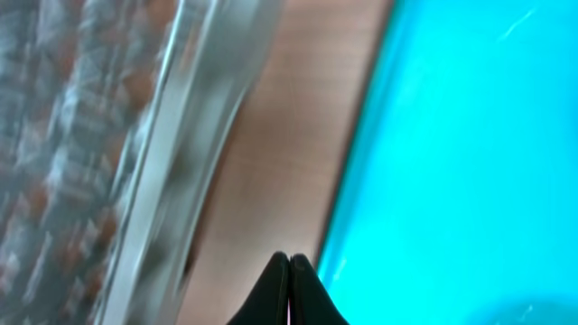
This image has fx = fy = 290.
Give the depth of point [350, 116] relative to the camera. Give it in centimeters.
It's about 20.8 cm away.

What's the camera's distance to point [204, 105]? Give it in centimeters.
That's 20.5 cm.

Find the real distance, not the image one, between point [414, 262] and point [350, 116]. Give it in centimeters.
It's about 12.5 cm.

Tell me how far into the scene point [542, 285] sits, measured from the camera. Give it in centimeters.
About 22.9 cm from the camera.

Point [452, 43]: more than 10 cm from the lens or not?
Yes.

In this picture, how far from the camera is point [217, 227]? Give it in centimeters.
Point [217, 227] sits about 23.3 cm away.

